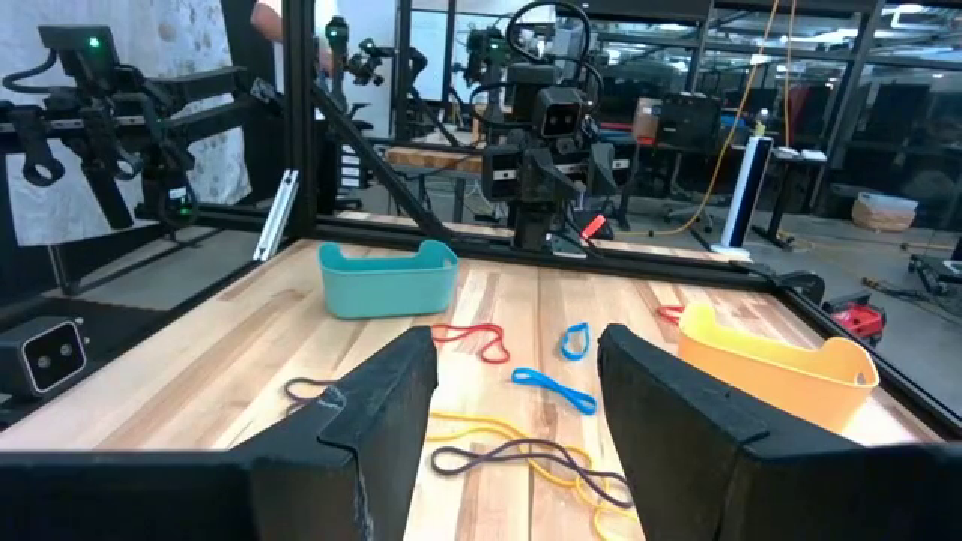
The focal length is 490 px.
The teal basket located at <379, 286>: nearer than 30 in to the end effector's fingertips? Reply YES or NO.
YES
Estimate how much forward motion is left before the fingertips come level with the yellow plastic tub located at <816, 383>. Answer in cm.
23.3
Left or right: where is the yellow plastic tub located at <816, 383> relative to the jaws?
right
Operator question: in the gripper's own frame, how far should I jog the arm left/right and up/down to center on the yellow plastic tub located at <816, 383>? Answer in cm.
25.9 right, 16.8 down
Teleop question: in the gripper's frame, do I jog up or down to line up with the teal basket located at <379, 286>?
down
